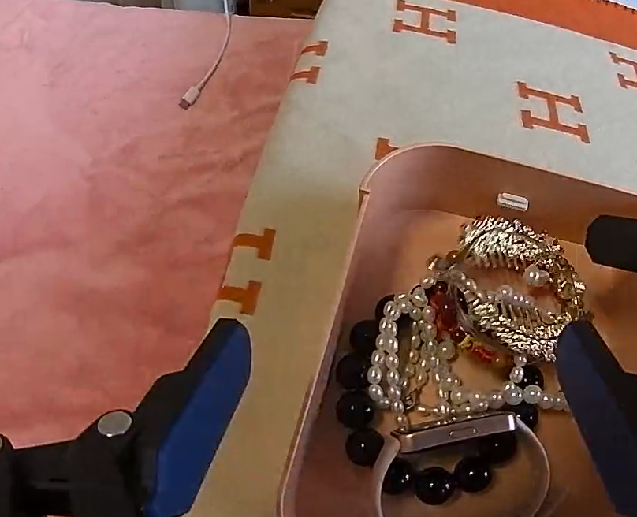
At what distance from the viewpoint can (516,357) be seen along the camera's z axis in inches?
7.17

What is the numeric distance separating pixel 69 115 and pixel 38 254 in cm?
16.2

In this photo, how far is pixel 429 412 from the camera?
18.5cm

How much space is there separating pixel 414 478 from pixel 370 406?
0.108 feet

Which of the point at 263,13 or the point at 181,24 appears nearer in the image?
the point at 181,24

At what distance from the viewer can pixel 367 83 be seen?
0.28m

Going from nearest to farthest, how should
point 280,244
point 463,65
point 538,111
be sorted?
1. point 280,244
2. point 538,111
3. point 463,65

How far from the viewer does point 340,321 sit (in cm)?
18.4

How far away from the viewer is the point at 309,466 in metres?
0.18

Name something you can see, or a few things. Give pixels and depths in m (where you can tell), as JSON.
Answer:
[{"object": "pink box", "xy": [370, 219], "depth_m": 0.195}, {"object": "watch", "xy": [464, 432], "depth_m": 0.152}, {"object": "pearl strand", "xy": [401, 361]}, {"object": "H-patterned blanket", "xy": [480, 61], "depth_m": 0.294}, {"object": "gold hair comb", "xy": [512, 290], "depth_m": 0.190}]

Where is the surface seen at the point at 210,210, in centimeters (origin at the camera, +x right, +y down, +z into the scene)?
(-8.9, -3.7, 39.2)

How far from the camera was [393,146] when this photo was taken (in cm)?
25.7

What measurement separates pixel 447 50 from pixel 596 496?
11.14 inches

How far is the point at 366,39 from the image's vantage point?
304mm

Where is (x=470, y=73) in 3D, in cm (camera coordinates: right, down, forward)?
(9.7, -12.0, 28.8)

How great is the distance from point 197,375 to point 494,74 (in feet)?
0.92

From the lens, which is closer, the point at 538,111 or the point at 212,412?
the point at 212,412

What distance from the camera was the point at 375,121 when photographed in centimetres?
26.7
